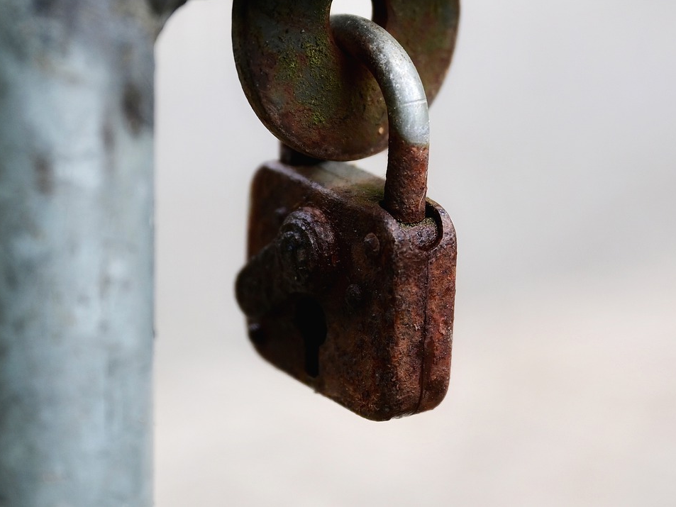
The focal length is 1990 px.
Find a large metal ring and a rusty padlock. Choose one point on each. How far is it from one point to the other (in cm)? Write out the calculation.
Large metal ring: pixel (331, 75), depth: about 33.9 cm
Rusty padlock: pixel (355, 259), depth: about 34.0 cm
Difference across the image: about 3.2 cm
Depth difference = 34.0 - 33.9 = 0.1 cm
Straight-line distance = sqrt(difference across the image^2 + depth difference^2) = sqrt(3.2^2 + 0.1^2) = 3.2 cm
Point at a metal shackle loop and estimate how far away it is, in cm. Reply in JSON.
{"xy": [399, 110], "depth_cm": 32.9}
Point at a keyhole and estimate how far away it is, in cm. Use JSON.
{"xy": [311, 333], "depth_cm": 36.9}
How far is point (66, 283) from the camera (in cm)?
26.9
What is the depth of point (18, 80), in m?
0.263
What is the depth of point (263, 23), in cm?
32.8
